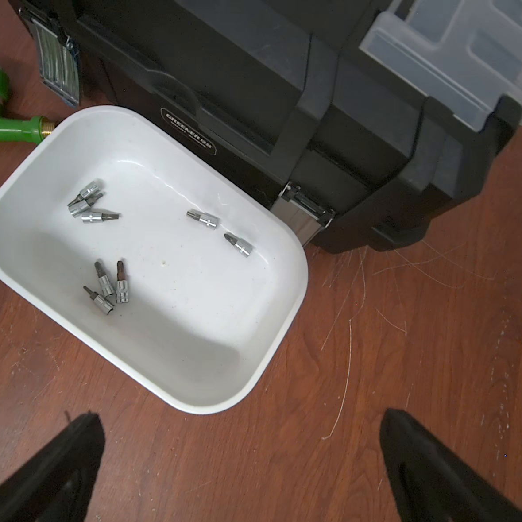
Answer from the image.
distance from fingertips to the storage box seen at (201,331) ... 20.2 cm
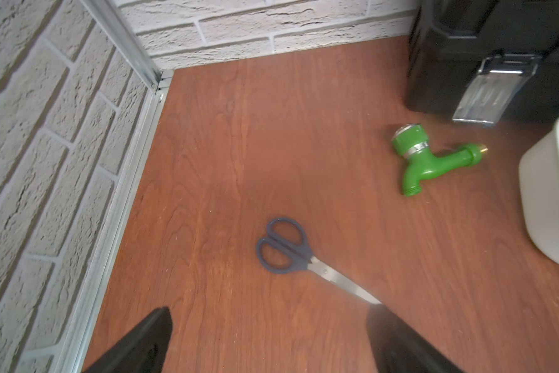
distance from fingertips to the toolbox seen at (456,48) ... 30.5 cm
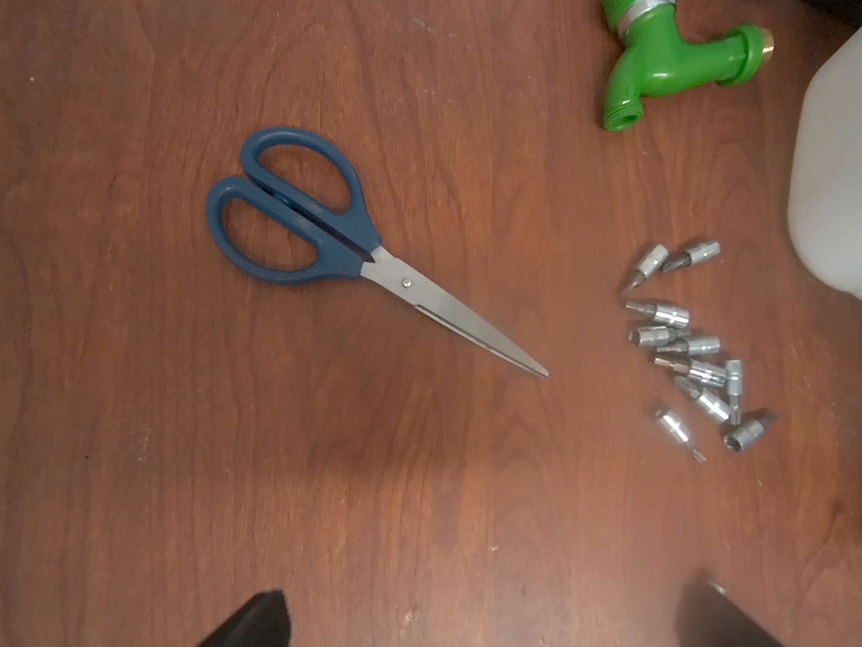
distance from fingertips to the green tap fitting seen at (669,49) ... 25.4 cm
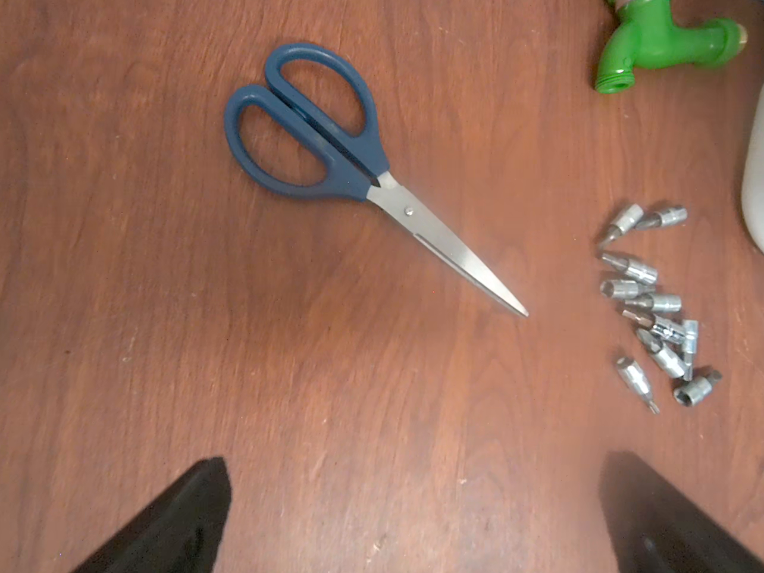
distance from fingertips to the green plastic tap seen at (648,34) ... 24.2 cm
